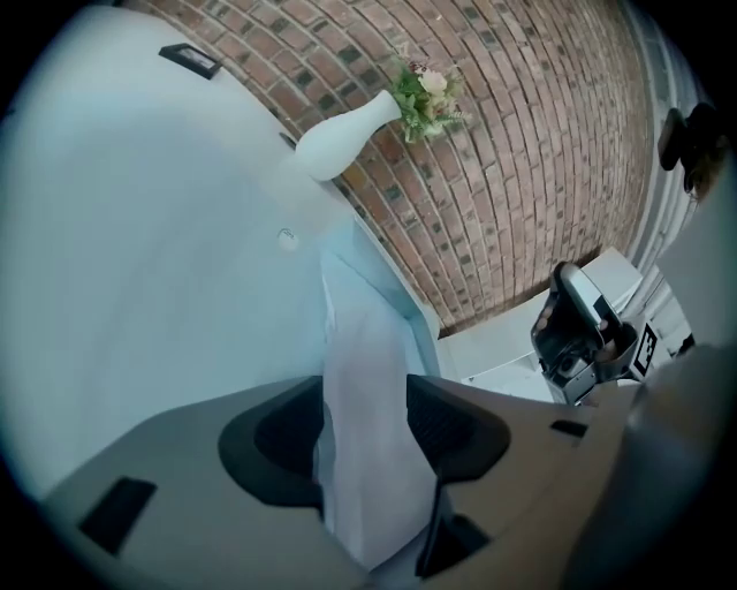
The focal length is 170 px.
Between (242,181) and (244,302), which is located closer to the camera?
(244,302)

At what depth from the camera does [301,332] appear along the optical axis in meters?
0.123

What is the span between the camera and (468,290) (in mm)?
772

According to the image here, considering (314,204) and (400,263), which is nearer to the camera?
(314,204)

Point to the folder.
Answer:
(371,438)

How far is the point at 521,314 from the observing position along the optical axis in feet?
2.467

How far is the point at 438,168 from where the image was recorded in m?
0.407

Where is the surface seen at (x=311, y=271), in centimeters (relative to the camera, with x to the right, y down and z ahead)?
(-5.6, -2.2, 16.6)

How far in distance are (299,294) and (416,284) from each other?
0.638 meters

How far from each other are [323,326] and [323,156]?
0.982 feet

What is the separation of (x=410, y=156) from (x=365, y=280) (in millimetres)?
391

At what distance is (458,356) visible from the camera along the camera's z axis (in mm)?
851

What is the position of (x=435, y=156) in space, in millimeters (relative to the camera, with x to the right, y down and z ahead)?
(180, -371, 383)

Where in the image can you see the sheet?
(362, 379)

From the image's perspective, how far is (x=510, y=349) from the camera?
0.698 metres

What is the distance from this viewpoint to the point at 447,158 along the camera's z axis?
1.264 ft

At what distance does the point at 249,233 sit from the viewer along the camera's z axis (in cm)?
12.0

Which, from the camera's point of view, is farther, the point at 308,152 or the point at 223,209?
the point at 308,152

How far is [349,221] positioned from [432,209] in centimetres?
41.8
